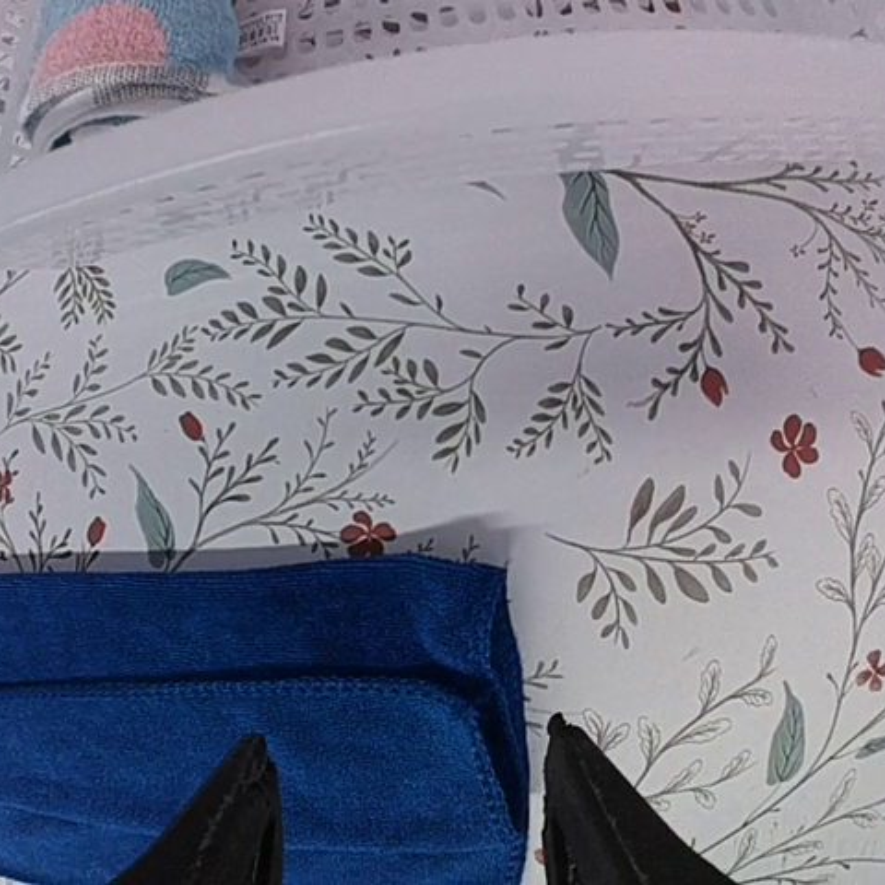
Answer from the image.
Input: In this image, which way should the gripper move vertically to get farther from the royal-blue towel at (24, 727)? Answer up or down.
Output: up
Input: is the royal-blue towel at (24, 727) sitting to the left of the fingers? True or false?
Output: true
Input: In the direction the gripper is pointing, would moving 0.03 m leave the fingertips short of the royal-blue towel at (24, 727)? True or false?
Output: true
